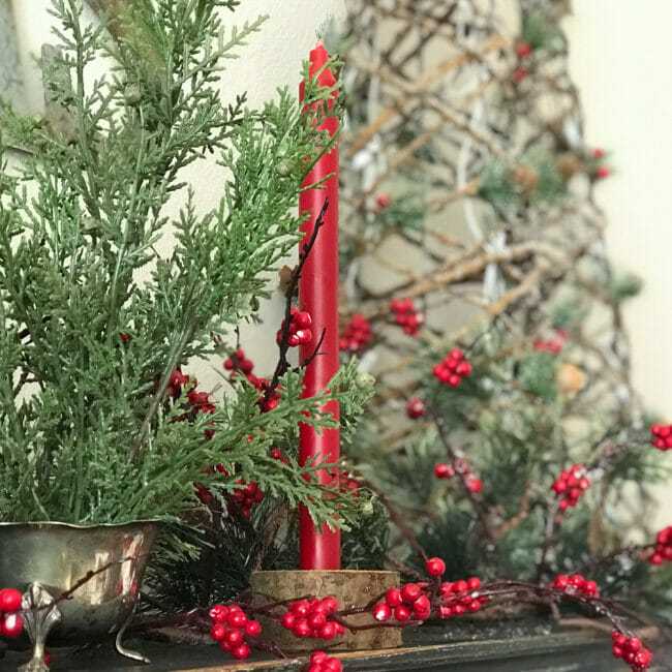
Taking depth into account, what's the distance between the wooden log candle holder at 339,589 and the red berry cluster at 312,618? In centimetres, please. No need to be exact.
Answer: A straight line from the wooden log candle holder at 339,589 to the red berry cluster at 312,618 would be 5 centimetres long.
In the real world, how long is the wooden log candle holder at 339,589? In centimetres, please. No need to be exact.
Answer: The longest side of the wooden log candle holder at 339,589 is approximately 8 centimetres.
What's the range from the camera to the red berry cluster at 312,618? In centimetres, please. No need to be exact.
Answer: From where the picture was taken, the red berry cluster at 312,618 is about 66 centimetres away.
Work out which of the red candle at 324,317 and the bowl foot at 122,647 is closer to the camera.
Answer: Between the red candle at 324,317 and the bowl foot at 122,647, the one more in the foreground is the bowl foot.
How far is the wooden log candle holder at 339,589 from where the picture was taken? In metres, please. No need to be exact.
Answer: The distance from the camera to the wooden log candle holder at 339,589 is 0.71 metres.
